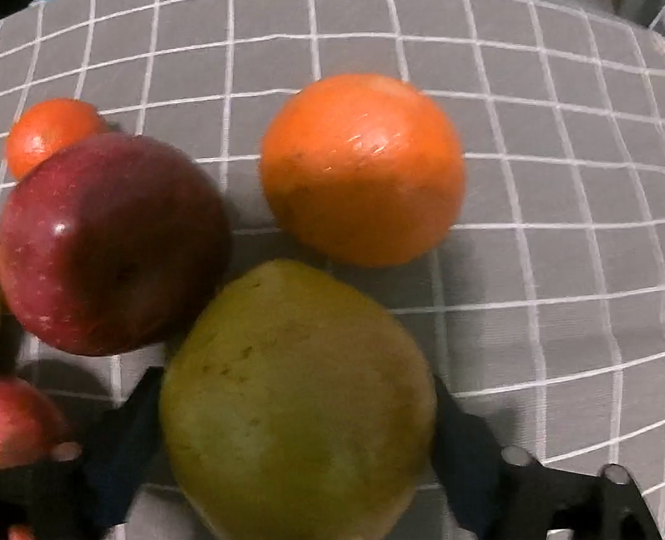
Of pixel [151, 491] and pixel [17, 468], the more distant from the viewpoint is pixel [151, 491].
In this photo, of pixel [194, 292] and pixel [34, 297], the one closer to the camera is pixel [34, 297].
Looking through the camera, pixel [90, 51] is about 15 centimetres away.
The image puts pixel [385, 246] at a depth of 11 centimetres.
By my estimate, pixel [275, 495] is 7 centimetres from the camera.
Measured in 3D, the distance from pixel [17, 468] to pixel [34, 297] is 4 centimetres.
